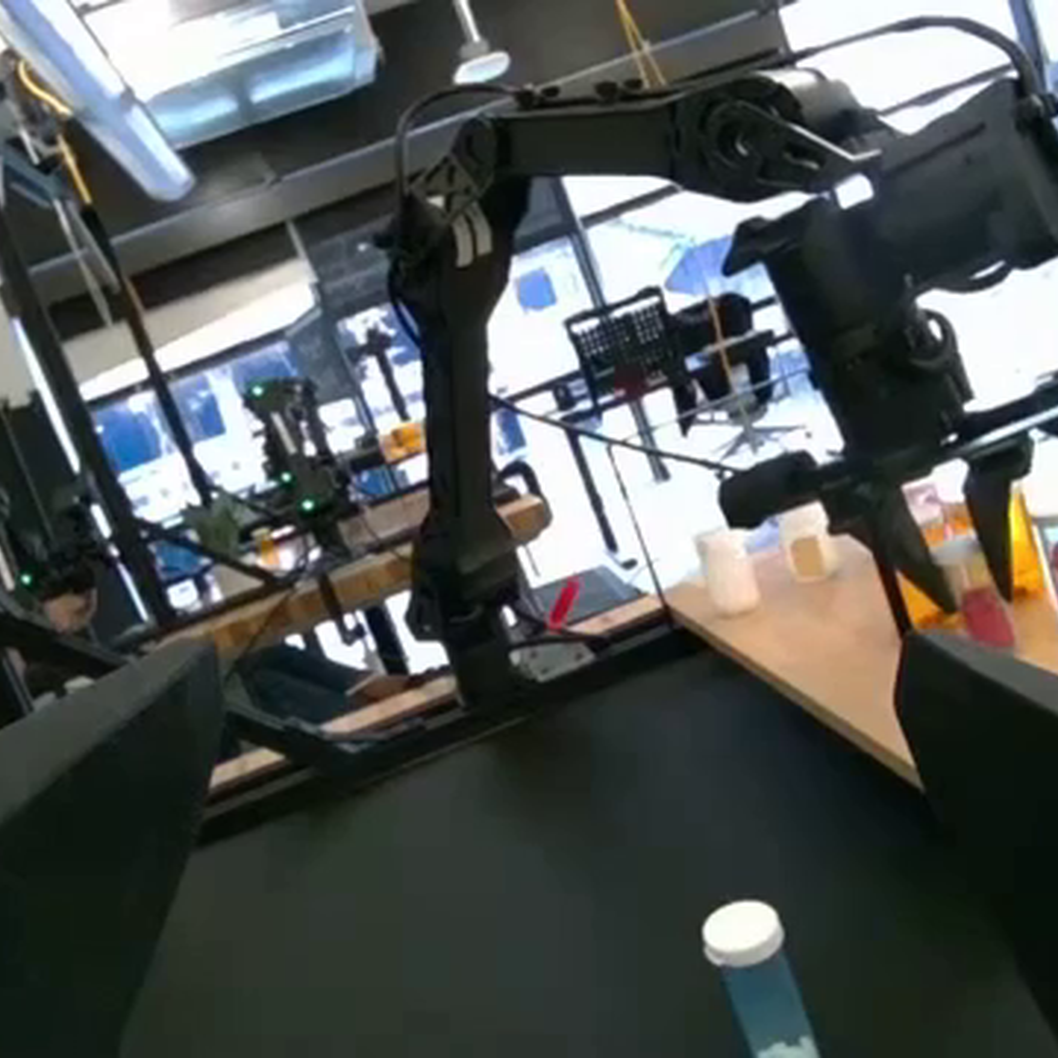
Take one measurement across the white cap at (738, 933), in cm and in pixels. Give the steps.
Physical span ≈ 2.7 cm
Endpoints: (703, 933), (783, 933)
Span in pixels = 783 − 703 = 80 px
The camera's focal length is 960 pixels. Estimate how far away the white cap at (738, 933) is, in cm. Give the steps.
Depth = focal length × physical span ÷ span in pixels = 960 × 2.7 ÷ 80 = 32.4 cm
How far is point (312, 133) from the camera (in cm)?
430.8
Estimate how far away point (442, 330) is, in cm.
65.4
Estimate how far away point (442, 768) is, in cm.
75.3
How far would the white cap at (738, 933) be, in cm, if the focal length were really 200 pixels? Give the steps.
Depth = focal length × physical span ÷ span in pixels = 200 × 2.7 ÷ 80 = 6.8 cm
